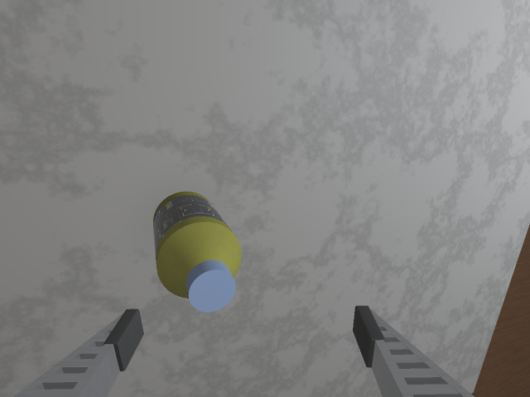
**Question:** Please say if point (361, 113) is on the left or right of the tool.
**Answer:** right

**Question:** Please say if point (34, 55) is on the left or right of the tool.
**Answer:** left

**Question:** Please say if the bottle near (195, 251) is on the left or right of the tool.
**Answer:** left

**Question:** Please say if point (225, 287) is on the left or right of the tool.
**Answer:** left

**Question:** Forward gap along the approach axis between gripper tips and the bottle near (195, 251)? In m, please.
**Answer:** about 0.064 metres

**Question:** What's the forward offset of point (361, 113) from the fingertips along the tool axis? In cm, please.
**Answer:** about 25.5 centimetres

